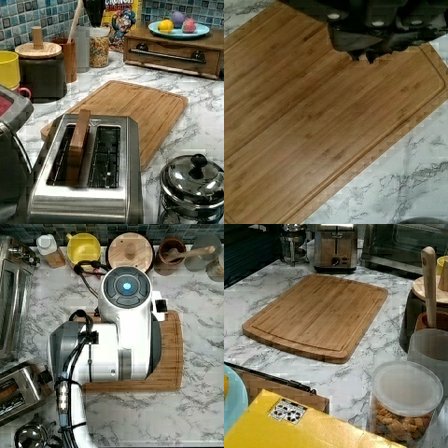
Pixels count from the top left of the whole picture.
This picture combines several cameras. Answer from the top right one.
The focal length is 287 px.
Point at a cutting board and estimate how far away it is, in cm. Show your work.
Pixel: (297, 126)
Opposite edges: (240, 27), (353, 178)
Span in the image = √((353 - 240)² + (178 - 27)²) = 189 px
True span ≈ 29.6 cm
Depth = focal length · true span / span in the image = 287 · 29.6 / 189 = 44.9 cm
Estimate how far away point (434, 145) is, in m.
0.442
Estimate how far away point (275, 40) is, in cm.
45.9
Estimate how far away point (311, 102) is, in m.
0.437
